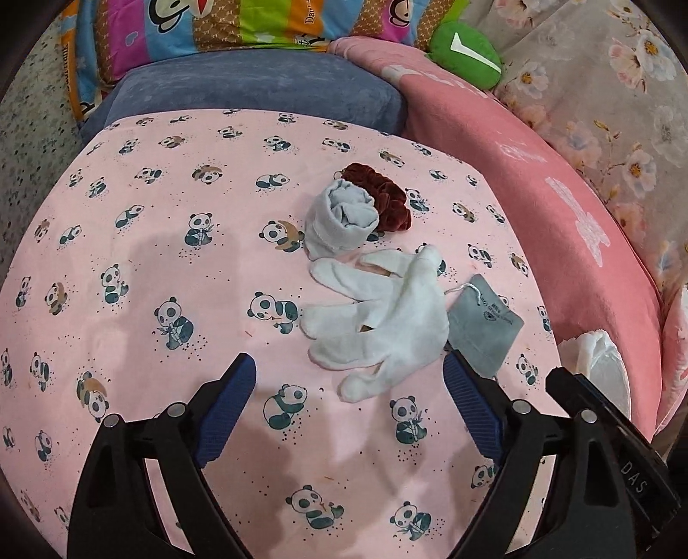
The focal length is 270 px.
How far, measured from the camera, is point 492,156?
0.417m

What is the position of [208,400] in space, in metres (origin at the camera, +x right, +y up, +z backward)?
(-0.049, -0.041, -0.076)

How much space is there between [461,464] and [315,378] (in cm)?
13.1

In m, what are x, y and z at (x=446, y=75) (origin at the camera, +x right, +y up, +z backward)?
(0.327, 0.704, -0.654)

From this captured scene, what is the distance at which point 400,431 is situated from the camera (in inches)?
6.16

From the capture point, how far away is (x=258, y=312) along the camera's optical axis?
172mm

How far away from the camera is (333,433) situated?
0.480 feet

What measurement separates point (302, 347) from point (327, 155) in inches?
8.61

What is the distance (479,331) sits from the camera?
208mm

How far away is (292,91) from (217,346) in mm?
499

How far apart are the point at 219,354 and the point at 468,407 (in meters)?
0.144

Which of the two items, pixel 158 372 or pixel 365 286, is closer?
pixel 158 372

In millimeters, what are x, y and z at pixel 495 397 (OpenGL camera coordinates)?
(51, -40, -76)

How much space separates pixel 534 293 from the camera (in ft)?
0.892

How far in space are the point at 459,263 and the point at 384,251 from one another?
0.089 meters

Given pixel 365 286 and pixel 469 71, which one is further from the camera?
pixel 469 71

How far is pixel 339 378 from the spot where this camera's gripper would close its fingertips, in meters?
0.045

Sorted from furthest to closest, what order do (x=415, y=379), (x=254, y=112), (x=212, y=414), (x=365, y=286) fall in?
(x=254, y=112)
(x=365, y=286)
(x=415, y=379)
(x=212, y=414)

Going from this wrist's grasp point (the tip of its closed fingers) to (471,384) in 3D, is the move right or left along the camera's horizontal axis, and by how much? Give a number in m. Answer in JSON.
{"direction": "right", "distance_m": 0.045}

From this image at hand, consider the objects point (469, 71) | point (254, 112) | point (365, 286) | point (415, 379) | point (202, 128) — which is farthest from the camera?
point (469, 71)

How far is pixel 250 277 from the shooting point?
0.182 metres

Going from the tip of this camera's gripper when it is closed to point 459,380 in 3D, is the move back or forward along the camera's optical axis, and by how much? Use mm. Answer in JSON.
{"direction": "back", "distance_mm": 35}

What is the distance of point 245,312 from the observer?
16.9cm

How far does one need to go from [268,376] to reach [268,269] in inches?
3.10

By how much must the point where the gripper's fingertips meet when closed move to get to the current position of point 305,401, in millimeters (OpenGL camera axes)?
(-28, -40, -22)

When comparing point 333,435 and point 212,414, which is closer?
point 212,414

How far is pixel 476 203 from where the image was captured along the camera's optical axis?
12.91 inches
